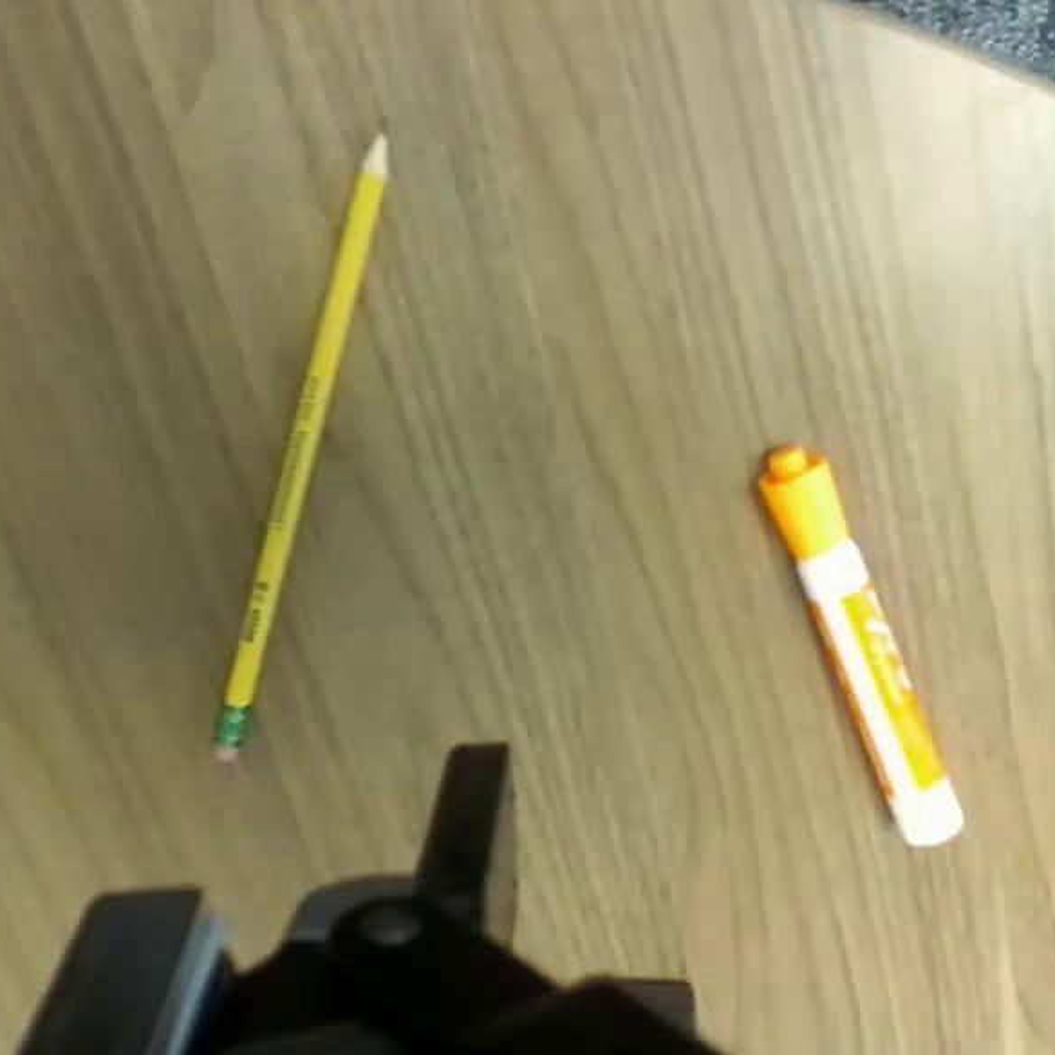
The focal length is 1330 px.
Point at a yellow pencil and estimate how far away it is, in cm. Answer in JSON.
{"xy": [300, 450], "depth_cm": 37.1}
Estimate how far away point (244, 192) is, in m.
0.349
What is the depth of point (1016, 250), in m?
0.338
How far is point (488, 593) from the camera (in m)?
0.385
